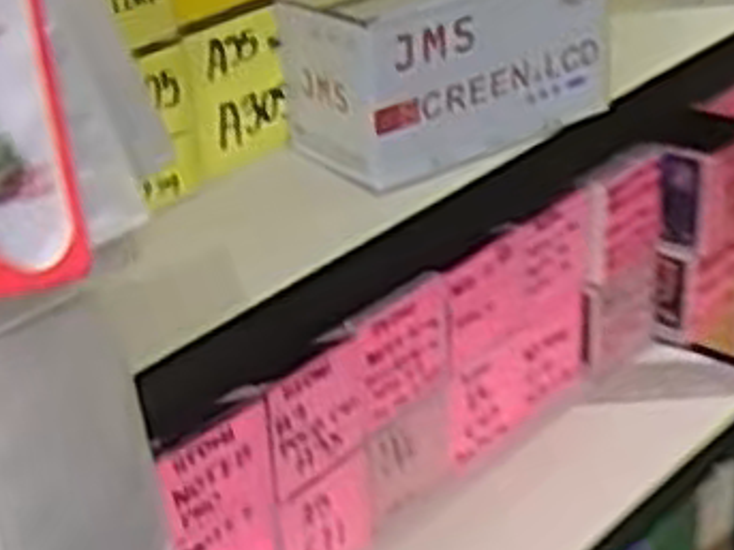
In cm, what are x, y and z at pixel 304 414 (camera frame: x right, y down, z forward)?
(-4.2, 9.3, 88.1)

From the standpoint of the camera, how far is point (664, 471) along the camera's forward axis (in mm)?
1065

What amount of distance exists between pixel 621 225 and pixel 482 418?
0.206m

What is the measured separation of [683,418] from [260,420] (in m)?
0.430

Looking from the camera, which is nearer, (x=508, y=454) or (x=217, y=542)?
(x=217, y=542)

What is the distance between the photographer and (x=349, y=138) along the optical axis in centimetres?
74.1

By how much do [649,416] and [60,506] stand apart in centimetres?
68.6

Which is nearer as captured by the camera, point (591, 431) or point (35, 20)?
point (35, 20)

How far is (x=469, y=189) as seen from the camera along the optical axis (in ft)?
2.413

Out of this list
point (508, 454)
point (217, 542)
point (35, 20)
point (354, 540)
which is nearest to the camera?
point (35, 20)

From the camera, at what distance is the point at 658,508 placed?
1.044 metres

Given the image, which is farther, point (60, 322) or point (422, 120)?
point (422, 120)

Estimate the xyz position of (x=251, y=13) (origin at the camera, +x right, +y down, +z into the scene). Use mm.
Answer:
(-65, -146, 735)

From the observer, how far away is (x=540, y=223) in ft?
3.383

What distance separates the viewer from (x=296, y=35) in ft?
2.416

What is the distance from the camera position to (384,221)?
2.272 feet

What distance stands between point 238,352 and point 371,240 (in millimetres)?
94

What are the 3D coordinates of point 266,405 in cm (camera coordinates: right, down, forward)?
(-6.5, 8.4, 84.3)

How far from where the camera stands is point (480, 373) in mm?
1040

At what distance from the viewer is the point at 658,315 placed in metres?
1.195

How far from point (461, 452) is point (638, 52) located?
35.4 centimetres

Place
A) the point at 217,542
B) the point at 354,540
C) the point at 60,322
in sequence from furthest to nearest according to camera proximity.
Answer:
the point at 354,540 > the point at 217,542 > the point at 60,322

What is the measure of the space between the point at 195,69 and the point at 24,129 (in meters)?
0.279
